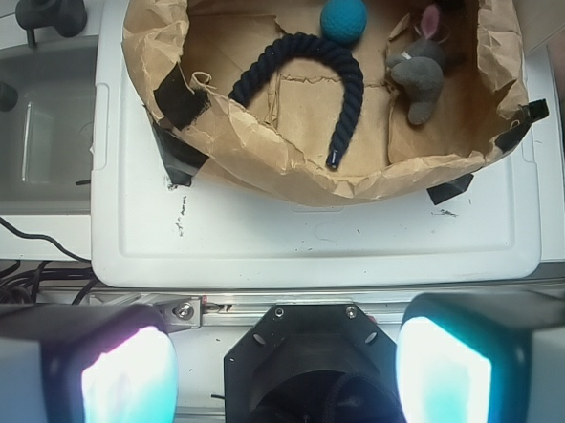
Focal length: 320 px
1. Is it the paper bag at (260, 165) or pixel (524, 184) that's closer to the camera?
The paper bag at (260, 165)
2. Tell me how far it is between the paper bag at (260, 165) and pixel (371, 140). I need it in centimetres.
16.0 cm
3. please estimate depth for pixel (117, 252)
I need it in centimetres.
27.7 cm
4. For this image, determine the depth of pixel (302, 95). I need it in centimetres.
28.8 cm
5. what depth is pixel (105, 24) at
I need it in centimetres.
28.7 cm
